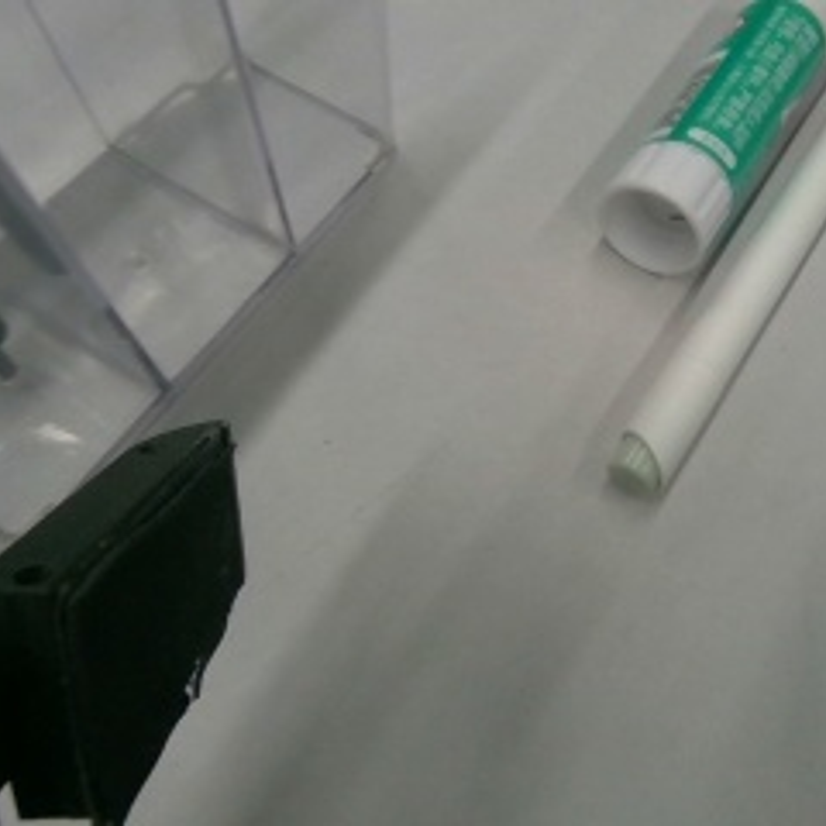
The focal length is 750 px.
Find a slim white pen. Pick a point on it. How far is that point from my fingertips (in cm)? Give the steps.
Where the fingertips would meet: pixel (543, 455), depth ≈ 11.2 cm
Slim white pen: pixel (714, 345), depth ≈ 15.3 cm
Ahead = object depth - fingertip depth = 15.3 - 11.2 = 4.1 cm
Right of the fingertips ≈ 3.9 cm
Down from the fingertips ≈ -2.0 cm
Total distance = sqrt(ahead^2 + right^2 + down^2) = sqrt(4.1^2 + 3.9^2 + (-2.0)^2) = 6.0 cm
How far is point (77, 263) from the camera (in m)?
0.167
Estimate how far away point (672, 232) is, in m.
0.163
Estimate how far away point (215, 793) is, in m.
0.123
